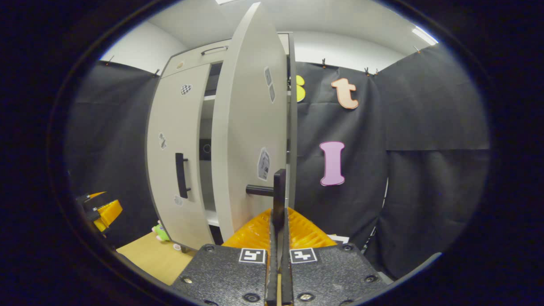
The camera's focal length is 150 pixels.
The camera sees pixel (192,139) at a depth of 36.0 cm.
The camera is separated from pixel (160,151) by 37.0 cm.
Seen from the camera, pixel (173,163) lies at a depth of 36.7 cm.
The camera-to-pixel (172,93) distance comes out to 36.8 cm.
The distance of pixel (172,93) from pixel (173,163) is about 27.4 cm.
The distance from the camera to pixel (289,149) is 33.0 cm.
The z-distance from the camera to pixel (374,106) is 81.7 cm.
